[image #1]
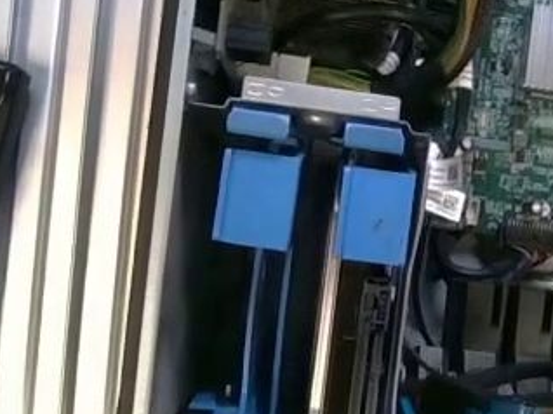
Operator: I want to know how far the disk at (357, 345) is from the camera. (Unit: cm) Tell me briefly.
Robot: Roughly 19.9 cm from the viewpoint.
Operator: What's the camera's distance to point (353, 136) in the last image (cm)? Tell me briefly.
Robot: Roughly 19.0 cm.
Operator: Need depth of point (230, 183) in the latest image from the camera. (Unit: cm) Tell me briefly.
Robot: Estimated at 19.5 cm.
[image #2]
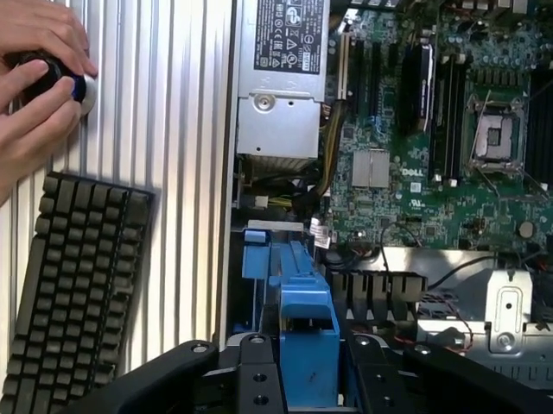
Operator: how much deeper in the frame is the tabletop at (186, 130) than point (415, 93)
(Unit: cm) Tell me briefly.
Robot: 7.3 cm behind.
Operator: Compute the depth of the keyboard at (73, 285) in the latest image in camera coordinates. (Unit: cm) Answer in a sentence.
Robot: I'd estimate 39.4 cm.
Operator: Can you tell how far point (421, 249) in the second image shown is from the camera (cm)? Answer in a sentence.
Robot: Point (421, 249) in the second image shown sits about 43.2 cm away.
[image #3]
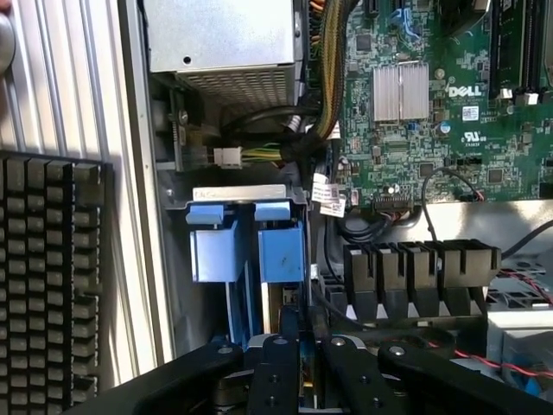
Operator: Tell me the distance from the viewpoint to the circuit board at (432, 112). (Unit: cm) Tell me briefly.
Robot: Estimated at 28.4 cm.
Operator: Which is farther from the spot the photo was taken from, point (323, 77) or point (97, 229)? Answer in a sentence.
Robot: Point (97, 229) sits farther back.
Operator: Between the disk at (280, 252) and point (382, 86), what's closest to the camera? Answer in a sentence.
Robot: That would be the disk at (280, 252).
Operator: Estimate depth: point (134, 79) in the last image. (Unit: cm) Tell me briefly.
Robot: 14.3 cm.
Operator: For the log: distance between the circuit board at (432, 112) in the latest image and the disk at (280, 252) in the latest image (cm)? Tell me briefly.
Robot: Somewhere around 20.4 cm.
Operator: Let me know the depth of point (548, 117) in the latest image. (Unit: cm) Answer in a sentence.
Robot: The camera is 28.0 cm from point (548, 117) in the latest image.
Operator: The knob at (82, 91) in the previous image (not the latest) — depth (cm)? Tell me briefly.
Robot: 39.4 cm or so.
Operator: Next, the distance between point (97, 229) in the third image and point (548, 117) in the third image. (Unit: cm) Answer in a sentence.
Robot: They're about 40.3 cm apart.
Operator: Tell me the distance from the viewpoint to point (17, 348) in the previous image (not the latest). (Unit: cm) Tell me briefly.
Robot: Roughly 39.4 cm.
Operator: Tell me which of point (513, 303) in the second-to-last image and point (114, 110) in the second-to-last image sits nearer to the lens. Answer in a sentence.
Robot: The nearer one is point (513, 303) in the second-to-last image.
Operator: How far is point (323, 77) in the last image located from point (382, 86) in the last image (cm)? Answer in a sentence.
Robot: The distance is about 8.8 cm.
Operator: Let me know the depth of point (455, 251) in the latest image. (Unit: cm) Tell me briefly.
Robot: About 22.5 cm from the camera.
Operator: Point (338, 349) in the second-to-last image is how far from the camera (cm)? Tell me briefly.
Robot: Roughly 11.4 cm.
